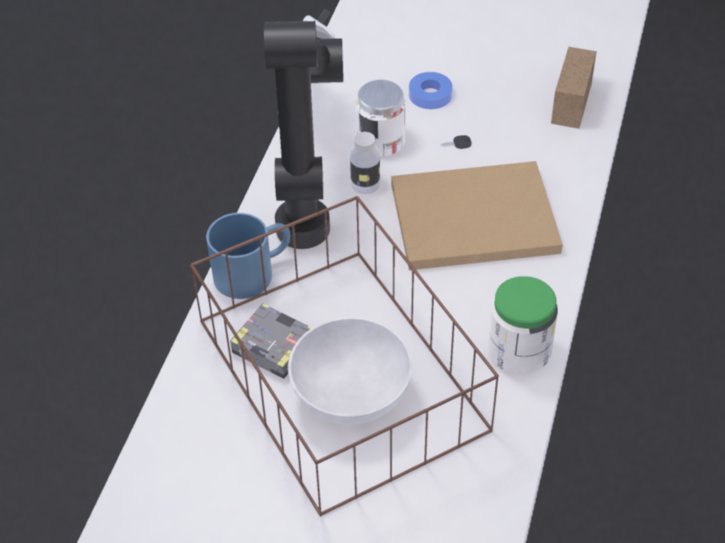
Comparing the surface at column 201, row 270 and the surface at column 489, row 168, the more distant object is the surface at column 201, row 270.
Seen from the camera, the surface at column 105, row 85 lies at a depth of 3.03 m.
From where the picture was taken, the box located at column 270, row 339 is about 1.71 m away.
